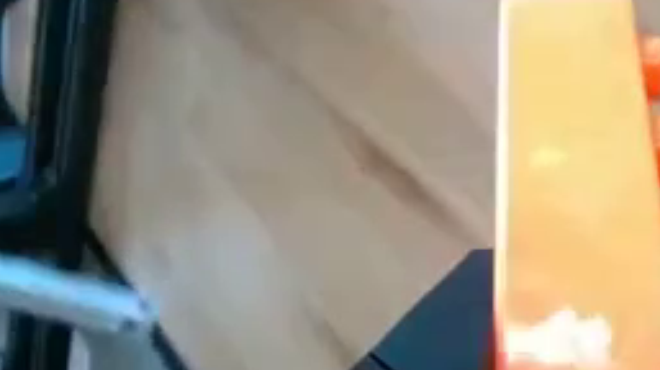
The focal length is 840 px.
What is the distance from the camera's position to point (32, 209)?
60.5 cm

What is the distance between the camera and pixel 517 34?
11.1 cm

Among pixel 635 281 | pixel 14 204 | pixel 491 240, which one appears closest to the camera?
pixel 635 281

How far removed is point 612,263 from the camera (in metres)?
0.088

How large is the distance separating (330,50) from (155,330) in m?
0.269

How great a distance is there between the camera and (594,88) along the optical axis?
0.103m

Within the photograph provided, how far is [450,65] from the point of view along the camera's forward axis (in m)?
0.312

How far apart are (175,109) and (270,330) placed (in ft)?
0.459

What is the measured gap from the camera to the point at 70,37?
562 mm

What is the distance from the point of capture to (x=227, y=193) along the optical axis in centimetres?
46.6

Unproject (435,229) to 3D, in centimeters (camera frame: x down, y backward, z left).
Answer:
(1.8, -33.4, -4.3)

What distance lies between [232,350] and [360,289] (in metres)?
0.133

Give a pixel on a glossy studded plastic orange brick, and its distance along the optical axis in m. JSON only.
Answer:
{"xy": [584, 253], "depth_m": 0.089}

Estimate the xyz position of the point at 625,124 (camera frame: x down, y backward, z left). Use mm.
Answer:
(-7, -99, -37)

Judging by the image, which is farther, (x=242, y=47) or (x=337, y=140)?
(x=242, y=47)

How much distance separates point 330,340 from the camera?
0.406 meters

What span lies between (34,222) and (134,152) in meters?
0.105

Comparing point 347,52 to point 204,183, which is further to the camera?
point 204,183
